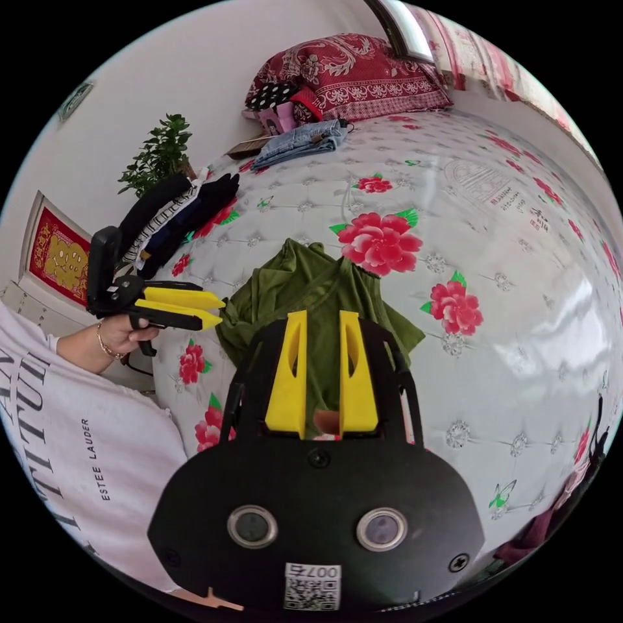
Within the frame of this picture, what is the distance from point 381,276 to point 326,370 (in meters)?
0.206

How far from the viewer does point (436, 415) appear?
219mm

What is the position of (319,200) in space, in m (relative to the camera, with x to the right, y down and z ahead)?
(0.030, -0.350, 0.482)

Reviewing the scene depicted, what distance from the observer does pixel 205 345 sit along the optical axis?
1.359 feet

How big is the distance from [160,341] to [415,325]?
0.709 m

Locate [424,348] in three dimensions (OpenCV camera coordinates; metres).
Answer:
(0.189, 0.050, 0.263)

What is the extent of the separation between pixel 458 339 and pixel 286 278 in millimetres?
341

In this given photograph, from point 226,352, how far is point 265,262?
0.240 meters

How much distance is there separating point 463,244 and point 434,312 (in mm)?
192

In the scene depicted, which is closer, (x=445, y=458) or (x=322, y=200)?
(x=445, y=458)

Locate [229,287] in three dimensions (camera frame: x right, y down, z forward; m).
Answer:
(-0.214, -0.081, 0.458)

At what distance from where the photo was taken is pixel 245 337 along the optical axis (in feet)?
1.053

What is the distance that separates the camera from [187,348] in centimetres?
43.2

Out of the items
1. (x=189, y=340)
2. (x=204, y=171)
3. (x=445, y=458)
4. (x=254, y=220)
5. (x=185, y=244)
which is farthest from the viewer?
(x=204, y=171)

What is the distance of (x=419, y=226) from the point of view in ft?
1.141

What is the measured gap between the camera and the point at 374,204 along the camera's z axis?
0.412 meters

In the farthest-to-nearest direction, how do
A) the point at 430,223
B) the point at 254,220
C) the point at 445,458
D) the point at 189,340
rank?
the point at 254,220, the point at 189,340, the point at 430,223, the point at 445,458

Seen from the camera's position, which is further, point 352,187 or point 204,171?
point 204,171

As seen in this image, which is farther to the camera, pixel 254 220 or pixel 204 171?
pixel 204 171

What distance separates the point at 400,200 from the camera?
0.395m

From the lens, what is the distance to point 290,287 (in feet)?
1.207

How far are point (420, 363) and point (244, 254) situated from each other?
50.2 centimetres

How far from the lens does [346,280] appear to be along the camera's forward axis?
312 mm
